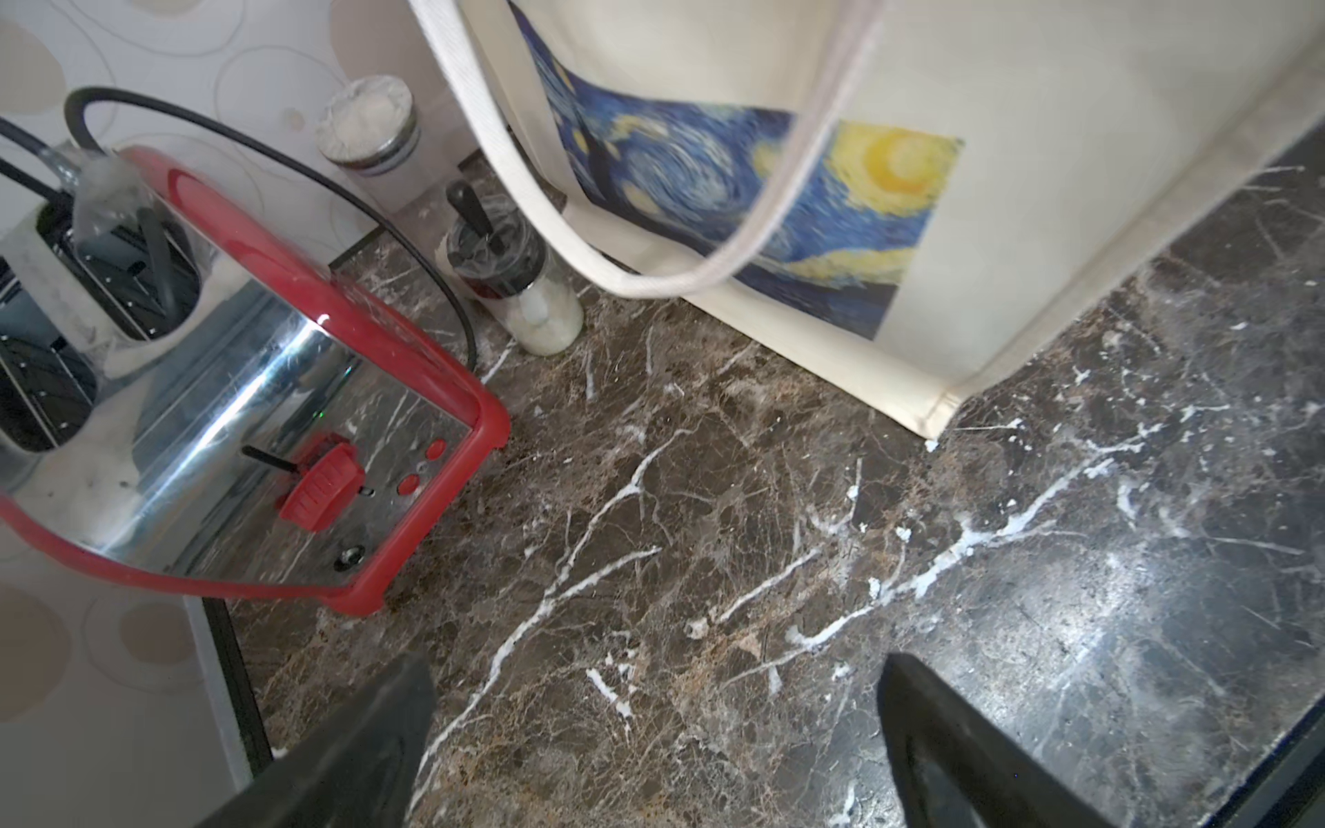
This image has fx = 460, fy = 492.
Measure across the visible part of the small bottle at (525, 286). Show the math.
Real span ≈ 13.9 cm
Edge pixels: (447, 194), (572, 341)
Apparent span = √((572 - 447)² + (341 - 194)²) = 193 px
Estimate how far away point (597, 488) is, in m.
0.356
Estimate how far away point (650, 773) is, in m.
0.293
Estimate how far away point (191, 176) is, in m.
0.275
